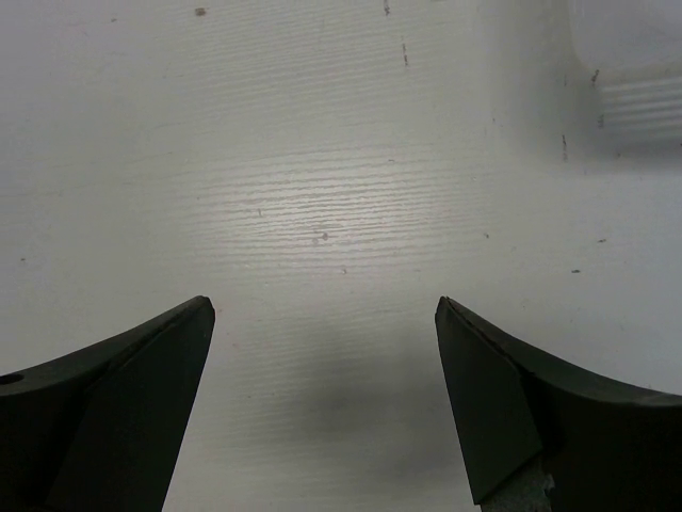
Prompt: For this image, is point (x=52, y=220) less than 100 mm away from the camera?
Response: no

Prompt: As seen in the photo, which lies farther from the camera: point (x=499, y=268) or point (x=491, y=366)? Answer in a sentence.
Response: As for point (x=499, y=268) and point (x=491, y=366), the farther away is point (x=499, y=268).

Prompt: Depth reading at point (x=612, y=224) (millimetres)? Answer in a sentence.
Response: The distance from the camera to point (x=612, y=224) is 227 mm.

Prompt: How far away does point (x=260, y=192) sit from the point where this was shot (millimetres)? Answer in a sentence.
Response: As far as I can tell, point (x=260, y=192) is 243 mm from the camera.

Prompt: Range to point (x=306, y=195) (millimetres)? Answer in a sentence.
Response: As far as I can tell, point (x=306, y=195) is 241 mm from the camera.

